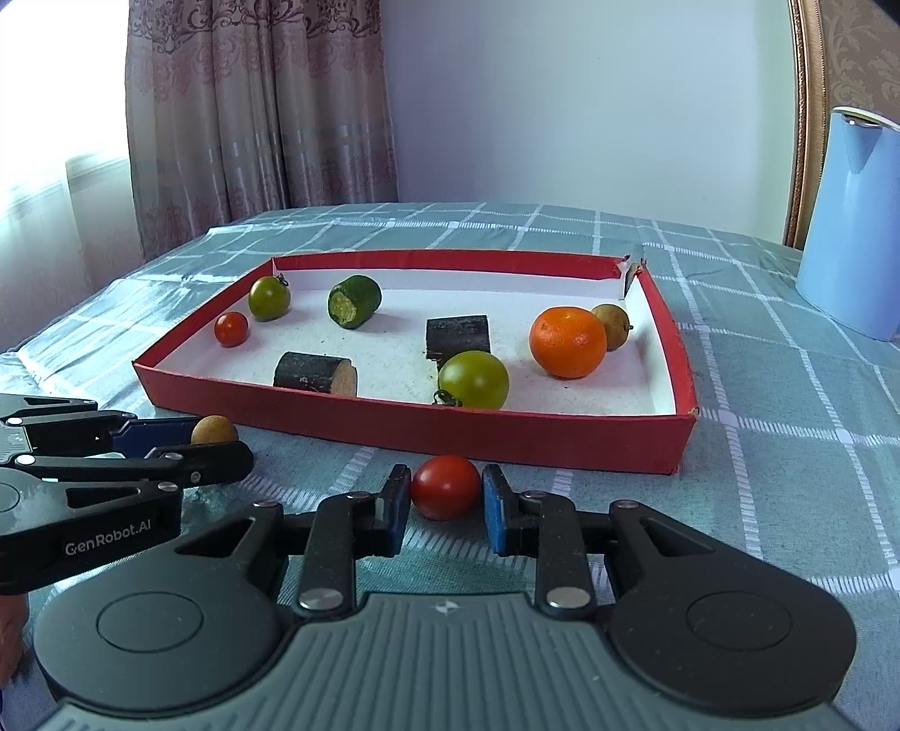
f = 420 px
Prompt: Give me the width of the smooth orange, please. Answer in centimeters.
Response: 4.4

Prompt: At what distance from the camera does the red tomato at pixel <445, 488> appear (centimeters)?
Response: 13.4

Prompt: Give me the range from the camera to the tray. Answer in centimeters.
Response: 15.3

Prompt: i need the depth for the dull brown round fruit at pixel <613, 318>
Answer in centimeters.
Response: 24.1

